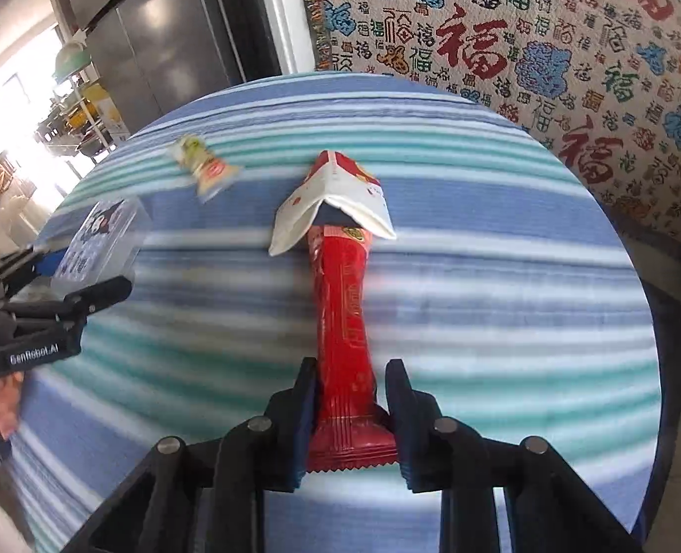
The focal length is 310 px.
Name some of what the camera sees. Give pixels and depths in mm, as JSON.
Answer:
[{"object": "round table", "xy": [529, 330], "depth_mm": 129}]

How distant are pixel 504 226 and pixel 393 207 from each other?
2.76 inches

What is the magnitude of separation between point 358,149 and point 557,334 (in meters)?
0.183

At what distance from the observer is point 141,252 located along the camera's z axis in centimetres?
18.9

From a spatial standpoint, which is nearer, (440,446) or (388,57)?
(440,446)

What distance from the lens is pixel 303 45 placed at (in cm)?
43.2

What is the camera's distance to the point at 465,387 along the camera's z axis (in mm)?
120

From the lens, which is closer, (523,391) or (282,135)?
(523,391)

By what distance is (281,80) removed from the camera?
311mm

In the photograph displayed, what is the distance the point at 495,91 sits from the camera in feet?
1.203

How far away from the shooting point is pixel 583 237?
0.154m

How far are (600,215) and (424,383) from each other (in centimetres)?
18.9

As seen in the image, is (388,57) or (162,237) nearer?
(162,237)

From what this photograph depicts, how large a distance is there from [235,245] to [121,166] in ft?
0.813

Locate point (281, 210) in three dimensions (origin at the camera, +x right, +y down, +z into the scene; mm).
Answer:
(-35, -39, 175)

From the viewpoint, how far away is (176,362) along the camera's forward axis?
5.60 inches

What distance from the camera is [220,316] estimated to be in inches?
6.05

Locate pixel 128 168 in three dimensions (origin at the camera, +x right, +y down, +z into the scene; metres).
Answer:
(-0.240, -0.123, 0.266)
